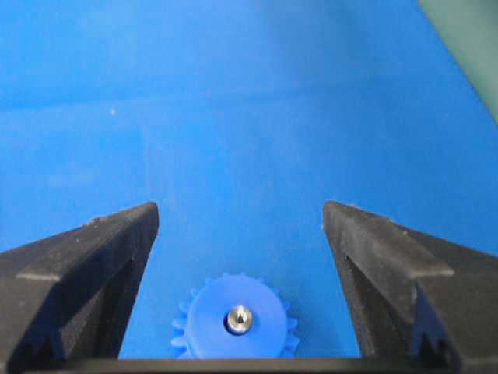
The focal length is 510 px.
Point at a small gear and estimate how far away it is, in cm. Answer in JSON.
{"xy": [205, 319], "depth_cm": 23.9}
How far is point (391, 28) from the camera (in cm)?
44.3
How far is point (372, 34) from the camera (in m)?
0.436
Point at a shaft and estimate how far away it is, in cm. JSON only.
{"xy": [239, 319], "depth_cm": 23.9}
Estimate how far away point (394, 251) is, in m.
0.099
